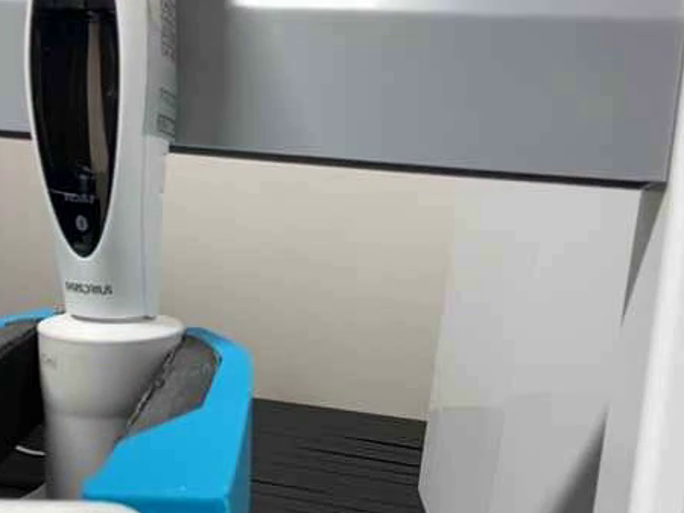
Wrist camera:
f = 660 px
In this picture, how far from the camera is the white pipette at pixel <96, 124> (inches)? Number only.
4.5

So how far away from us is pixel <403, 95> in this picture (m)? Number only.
0.171

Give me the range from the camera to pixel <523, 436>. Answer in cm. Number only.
32.2

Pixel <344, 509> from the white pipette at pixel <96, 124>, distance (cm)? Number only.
49.9

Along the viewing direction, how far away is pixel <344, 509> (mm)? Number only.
552

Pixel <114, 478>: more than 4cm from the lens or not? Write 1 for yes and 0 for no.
1

